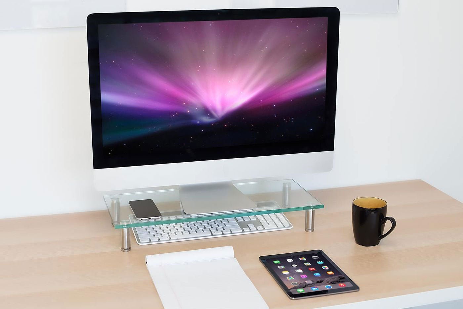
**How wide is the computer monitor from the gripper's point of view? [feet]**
2.0 ft

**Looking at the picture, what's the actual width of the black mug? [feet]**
0.4 ft

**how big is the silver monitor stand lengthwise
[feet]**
0.6 ft

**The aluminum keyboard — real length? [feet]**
1.3 ft

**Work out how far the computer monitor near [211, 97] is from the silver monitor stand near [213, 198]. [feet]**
0.9 ft

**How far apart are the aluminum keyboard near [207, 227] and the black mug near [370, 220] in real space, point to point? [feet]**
1.4 ft

